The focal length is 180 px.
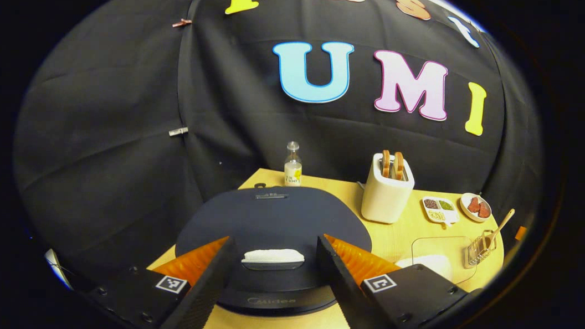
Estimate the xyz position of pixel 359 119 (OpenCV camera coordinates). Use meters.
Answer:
(0.266, -0.198, 0.638)

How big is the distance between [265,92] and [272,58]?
18.0 centimetres

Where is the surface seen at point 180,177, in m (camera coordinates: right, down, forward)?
(-0.568, 0.077, 0.775)

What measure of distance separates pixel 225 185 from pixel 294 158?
1.581 ft

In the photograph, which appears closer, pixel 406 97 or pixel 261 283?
pixel 261 283

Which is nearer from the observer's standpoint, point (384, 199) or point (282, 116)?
point (384, 199)

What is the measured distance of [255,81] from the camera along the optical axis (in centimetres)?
67.5

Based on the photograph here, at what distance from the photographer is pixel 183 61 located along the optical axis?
628 mm

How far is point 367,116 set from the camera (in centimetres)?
62.6

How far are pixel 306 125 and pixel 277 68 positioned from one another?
0.300 meters

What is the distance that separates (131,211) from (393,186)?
959mm

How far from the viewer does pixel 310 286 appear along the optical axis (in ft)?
0.356

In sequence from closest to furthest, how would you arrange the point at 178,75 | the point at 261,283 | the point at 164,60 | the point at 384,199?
the point at 261,283
the point at 384,199
the point at 164,60
the point at 178,75

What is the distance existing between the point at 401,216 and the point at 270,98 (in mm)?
708

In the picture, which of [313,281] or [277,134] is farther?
[277,134]

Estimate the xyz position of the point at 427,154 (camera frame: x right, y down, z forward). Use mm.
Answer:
(590, -46, 604)

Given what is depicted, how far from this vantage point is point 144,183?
568mm

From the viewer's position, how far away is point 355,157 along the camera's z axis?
70.1 centimetres

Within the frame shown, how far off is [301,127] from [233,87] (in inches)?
14.79

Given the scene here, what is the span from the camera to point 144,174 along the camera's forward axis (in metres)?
0.568

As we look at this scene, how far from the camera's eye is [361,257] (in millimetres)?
104

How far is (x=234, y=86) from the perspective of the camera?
697 mm

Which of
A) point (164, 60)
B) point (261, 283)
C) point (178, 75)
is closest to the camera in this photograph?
point (261, 283)
